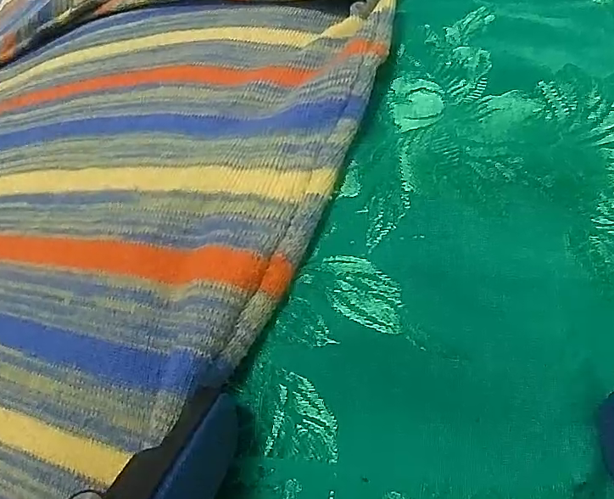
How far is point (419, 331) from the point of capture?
111 mm

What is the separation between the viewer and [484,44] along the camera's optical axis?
157mm

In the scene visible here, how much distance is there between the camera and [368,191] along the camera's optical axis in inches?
5.32

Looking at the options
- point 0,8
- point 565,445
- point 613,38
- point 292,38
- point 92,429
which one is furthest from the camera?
point 0,8

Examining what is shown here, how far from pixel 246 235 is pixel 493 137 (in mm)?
71

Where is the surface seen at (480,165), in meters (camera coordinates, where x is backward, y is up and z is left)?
(-0.130, 0.022, -0.045)

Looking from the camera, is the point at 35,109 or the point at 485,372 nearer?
the point at 485,372

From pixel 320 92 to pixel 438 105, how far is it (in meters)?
0.037

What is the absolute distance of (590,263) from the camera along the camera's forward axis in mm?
107

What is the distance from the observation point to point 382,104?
15.2 cm

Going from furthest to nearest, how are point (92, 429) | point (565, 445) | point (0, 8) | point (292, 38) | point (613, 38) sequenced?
point (0, 8)
point (292, 38)
point (613, 38)
point (92, 429)
point (565, 445)

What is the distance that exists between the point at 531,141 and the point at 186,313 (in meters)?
0.101

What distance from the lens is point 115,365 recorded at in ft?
0.402

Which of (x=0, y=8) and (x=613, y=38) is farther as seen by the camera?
(x=0, y=8)

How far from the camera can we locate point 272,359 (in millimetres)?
117

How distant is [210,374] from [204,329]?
11 mm

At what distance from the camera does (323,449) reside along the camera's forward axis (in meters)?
0.103

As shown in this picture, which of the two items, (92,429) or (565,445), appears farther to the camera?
(92,429)

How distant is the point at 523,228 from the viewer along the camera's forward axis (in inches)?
4.60

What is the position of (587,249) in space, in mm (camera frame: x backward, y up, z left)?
(-109, 0, -65)

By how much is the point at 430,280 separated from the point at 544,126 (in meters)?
0.057

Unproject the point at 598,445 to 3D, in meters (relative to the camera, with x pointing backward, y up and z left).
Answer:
(-0.087, -0.040, -0.056)

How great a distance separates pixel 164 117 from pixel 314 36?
61mm
